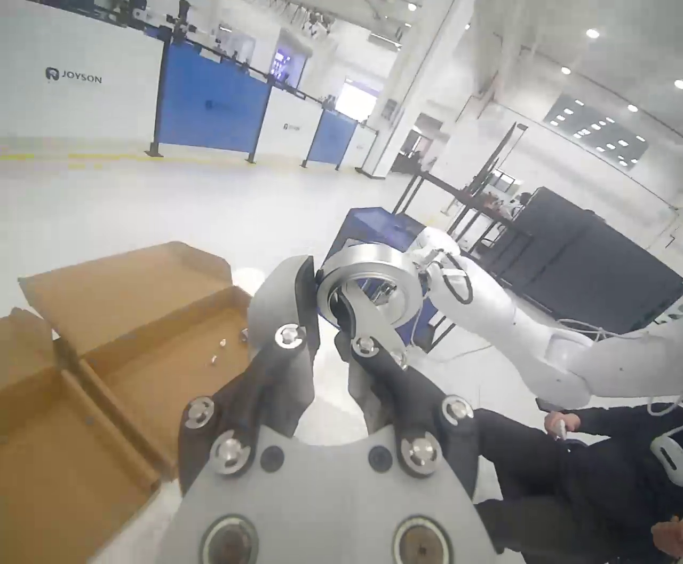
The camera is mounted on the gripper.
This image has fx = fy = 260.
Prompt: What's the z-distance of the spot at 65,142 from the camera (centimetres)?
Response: 207.4

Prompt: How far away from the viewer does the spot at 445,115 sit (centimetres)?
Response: 627.0

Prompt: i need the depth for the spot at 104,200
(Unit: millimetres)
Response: 1837

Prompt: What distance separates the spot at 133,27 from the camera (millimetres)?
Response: 1932

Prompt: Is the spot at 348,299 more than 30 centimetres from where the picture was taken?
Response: No.

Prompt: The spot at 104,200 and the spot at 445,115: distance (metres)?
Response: 7.319

